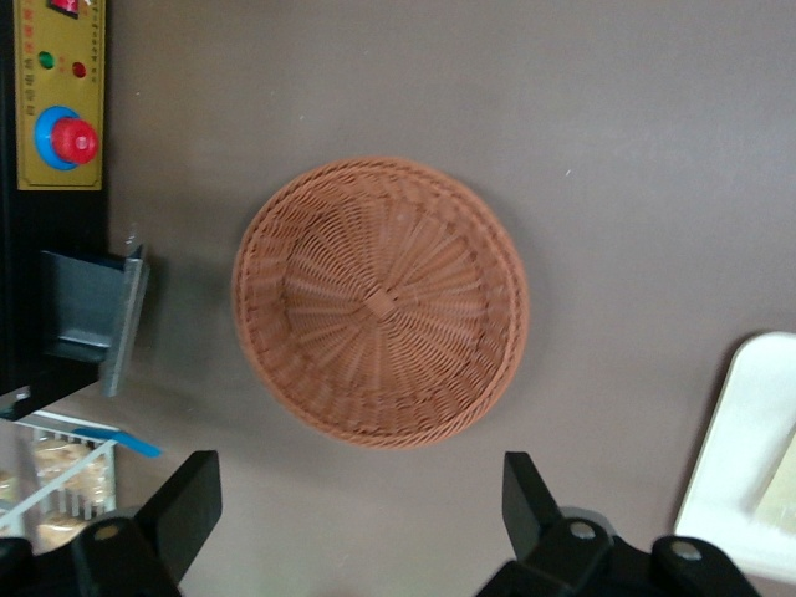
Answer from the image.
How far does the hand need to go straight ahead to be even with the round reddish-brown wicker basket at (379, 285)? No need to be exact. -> roughly 34 cm
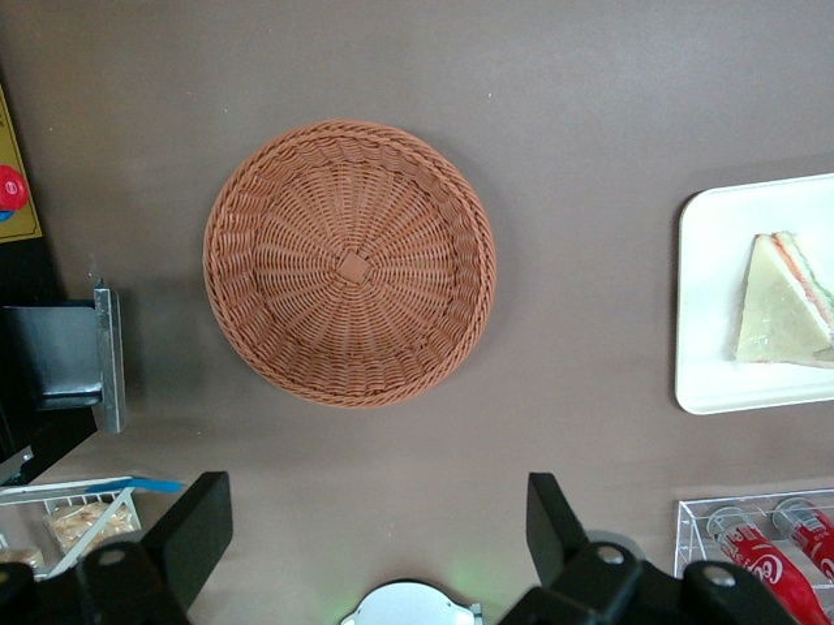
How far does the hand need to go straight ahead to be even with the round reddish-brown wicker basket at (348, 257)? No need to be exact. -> roughly 39 cm
